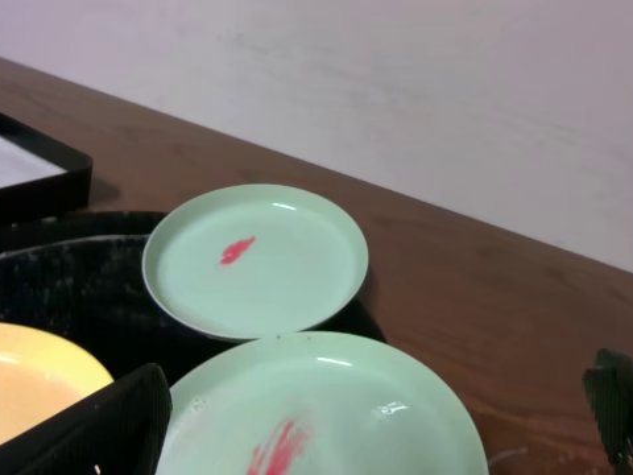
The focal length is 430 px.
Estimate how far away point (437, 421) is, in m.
0.266
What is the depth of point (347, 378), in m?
0.293
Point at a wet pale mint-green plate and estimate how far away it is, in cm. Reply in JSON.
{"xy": [255, 257], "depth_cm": 38.4}
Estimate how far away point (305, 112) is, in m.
0.622
